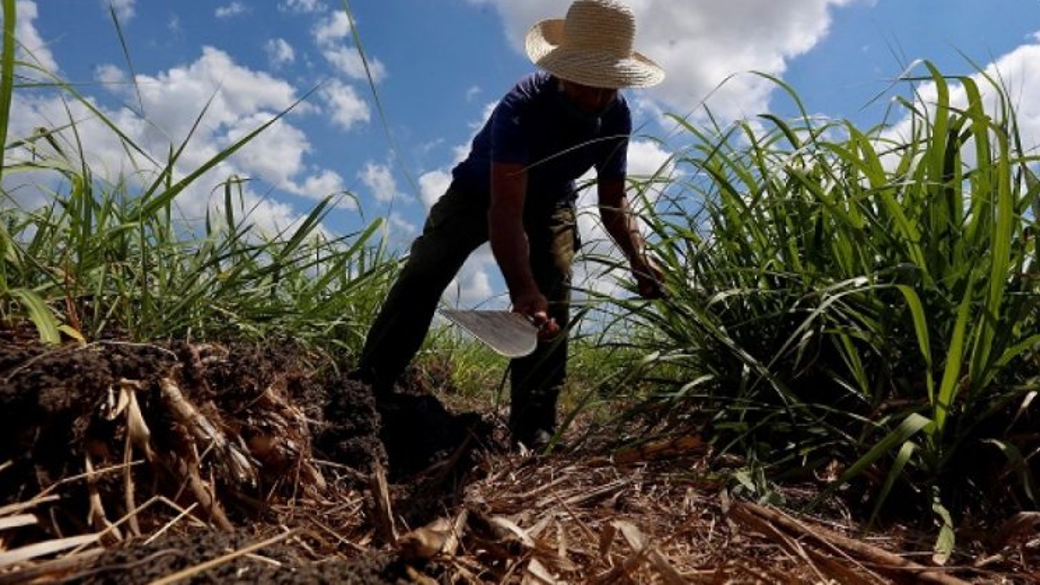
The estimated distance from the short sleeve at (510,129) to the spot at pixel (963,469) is 1.4 meters.
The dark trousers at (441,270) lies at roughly 3.1 meters from the camera.
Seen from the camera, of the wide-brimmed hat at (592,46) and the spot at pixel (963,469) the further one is the wide-brimmed hat at (592,46).
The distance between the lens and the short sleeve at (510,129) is 2.9 meters.
